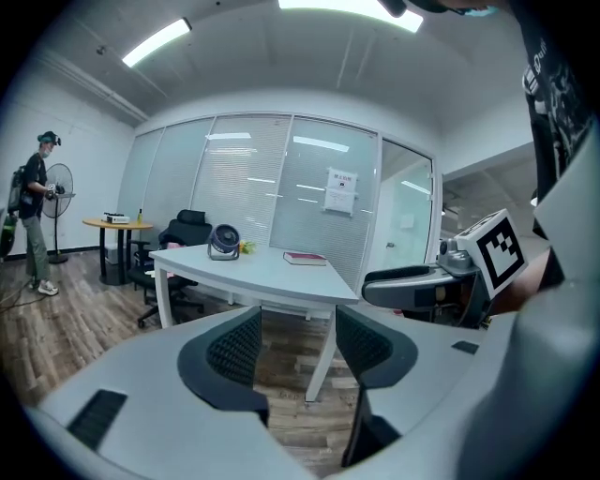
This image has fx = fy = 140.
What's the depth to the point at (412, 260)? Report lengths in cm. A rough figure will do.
about 161 centimeters
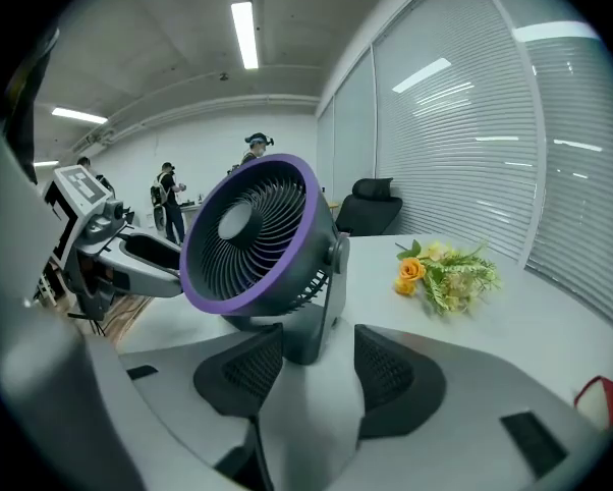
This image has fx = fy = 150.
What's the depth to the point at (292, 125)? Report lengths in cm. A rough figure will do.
about 285 centimeters
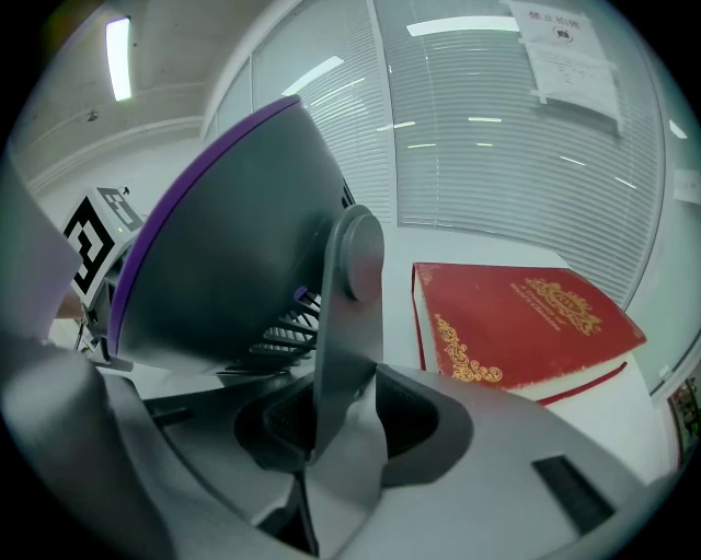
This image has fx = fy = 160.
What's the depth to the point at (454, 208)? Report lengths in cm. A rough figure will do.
about 52 centimeters
